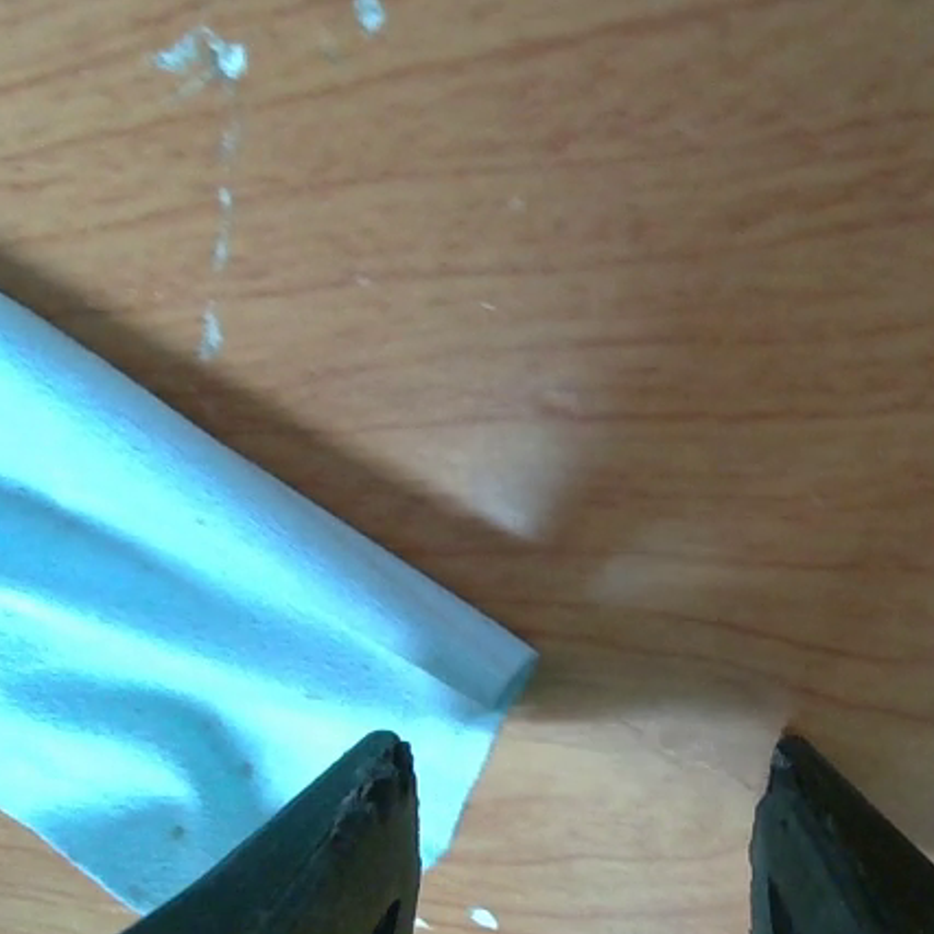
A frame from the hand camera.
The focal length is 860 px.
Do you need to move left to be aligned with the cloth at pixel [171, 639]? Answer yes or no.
yes
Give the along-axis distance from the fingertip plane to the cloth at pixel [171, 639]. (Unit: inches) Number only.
0.6
